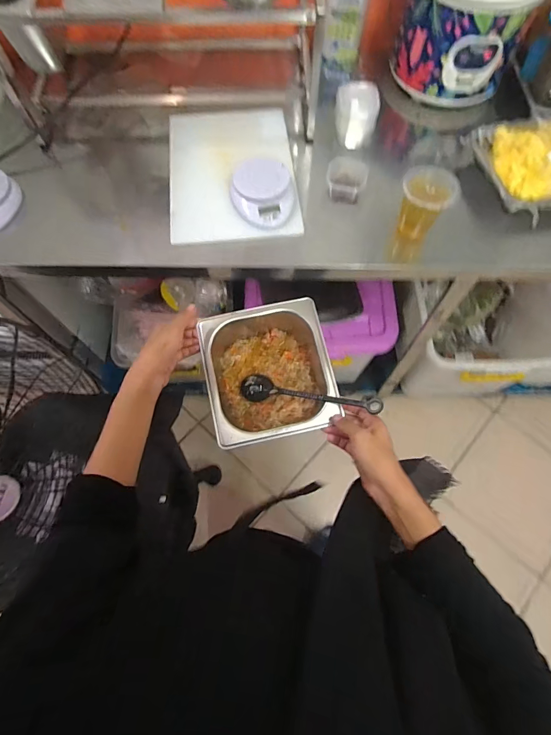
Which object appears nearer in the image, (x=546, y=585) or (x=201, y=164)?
(x=201, y=164)

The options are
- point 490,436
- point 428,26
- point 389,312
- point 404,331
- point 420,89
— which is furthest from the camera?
point 490,436

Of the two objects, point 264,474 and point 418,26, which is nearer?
point 418,26

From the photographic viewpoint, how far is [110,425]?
1.372ft

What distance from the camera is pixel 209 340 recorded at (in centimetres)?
51.2

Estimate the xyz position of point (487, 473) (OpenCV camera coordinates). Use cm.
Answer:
(75.0, 37.5, 135.3)

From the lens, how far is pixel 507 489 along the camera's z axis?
1.35 meters

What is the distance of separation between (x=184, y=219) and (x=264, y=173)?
0.17 metres

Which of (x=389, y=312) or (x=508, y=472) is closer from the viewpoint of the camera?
(x=389, y=312)

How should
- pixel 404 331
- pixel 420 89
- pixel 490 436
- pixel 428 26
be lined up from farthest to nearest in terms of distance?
pixel 490 436 → pixel 404 331 → pixel 420 89 → pixel 428 26

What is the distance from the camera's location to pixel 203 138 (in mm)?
795

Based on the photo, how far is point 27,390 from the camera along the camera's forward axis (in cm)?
73.6

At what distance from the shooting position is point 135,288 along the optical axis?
3.657ft

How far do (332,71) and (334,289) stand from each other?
488mm

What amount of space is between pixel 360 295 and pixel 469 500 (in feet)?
2.77

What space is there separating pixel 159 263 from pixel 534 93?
98.1 centimetres

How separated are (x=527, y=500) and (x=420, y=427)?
43.1 centimetres

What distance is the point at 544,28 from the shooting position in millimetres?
781

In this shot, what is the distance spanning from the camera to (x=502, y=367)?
3.389 feet

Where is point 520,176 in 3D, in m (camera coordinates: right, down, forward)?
(0.469, -0.365, 0.731)

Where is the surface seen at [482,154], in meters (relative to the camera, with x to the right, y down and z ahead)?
(0.409, -0.420, 0.756)

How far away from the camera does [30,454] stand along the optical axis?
88.7cm

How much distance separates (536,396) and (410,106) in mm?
1104
